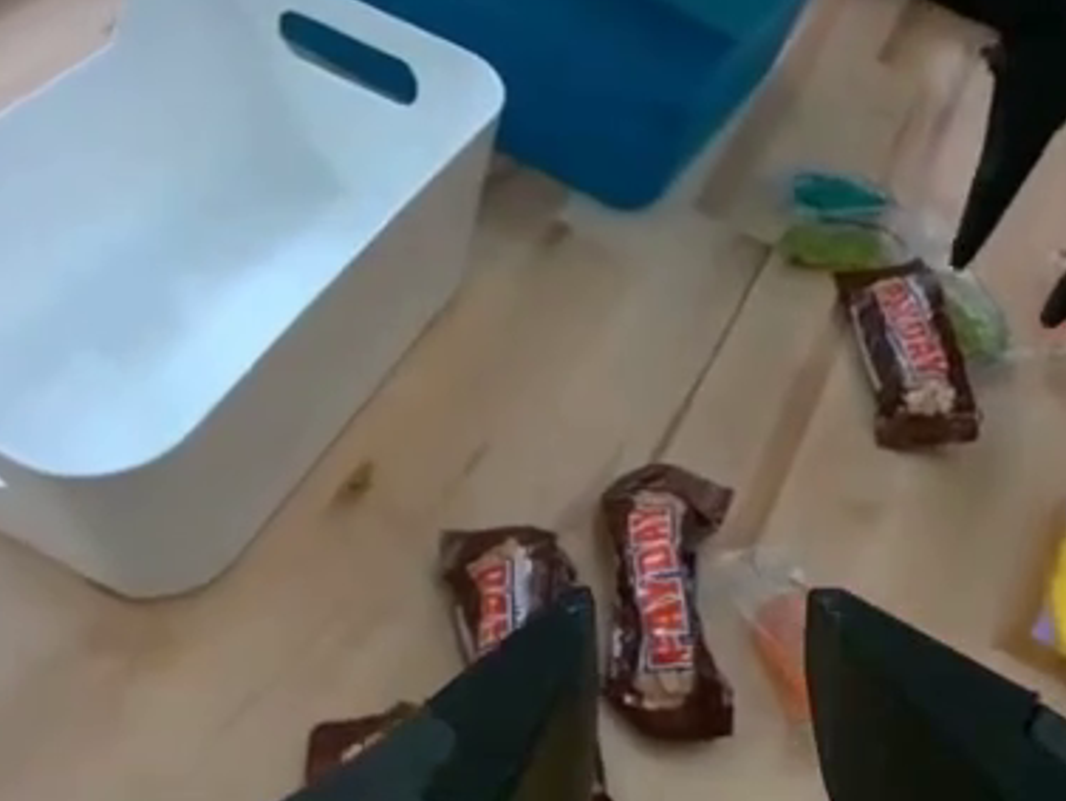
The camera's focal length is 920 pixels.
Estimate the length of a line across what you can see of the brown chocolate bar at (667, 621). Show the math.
Real size ≈ 9.0 cm
Endpoints: (667, 465), (667, 737)
Size in pixels = 737 - 465 = 272 px
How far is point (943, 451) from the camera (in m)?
0.359
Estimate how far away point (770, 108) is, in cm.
46.5
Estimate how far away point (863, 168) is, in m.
0.452
